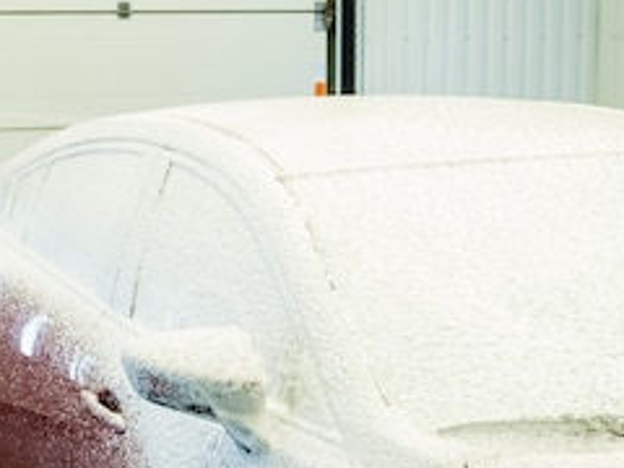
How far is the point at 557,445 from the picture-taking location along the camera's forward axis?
2547mm

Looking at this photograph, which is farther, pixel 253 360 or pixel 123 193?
pixel 123 193

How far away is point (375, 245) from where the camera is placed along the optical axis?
2.97 meters

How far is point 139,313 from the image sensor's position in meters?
3.42

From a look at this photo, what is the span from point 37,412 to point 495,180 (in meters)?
1.30

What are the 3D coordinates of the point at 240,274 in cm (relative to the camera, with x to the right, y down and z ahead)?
(-15, 8, 308)

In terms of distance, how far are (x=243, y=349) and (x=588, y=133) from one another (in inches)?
47.9

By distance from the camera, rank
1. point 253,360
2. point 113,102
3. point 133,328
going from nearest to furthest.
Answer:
1. point 253,360
2. point 133,328
3. point 113,102

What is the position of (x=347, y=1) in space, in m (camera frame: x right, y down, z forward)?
(0.19, -1.30, 8.43)

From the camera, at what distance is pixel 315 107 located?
3.78 meters

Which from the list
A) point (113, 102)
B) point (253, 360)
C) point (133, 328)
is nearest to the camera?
point (253, 360)

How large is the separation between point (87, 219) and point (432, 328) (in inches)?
53.5

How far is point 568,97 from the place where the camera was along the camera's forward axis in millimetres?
9237

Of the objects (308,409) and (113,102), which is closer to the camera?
(308,409)

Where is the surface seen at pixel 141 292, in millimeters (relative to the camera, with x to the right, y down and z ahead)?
(-392, 135, 3444)

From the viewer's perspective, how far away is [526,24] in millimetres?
9001

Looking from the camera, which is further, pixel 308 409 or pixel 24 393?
pixel 24 393

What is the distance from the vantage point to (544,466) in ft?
7.83

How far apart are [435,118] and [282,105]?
0.45 meters

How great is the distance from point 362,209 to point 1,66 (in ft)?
15.6

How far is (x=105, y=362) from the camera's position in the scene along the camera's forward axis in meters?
3.43

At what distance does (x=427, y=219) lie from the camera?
3076 millimetres

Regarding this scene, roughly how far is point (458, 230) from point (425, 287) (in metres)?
0.22
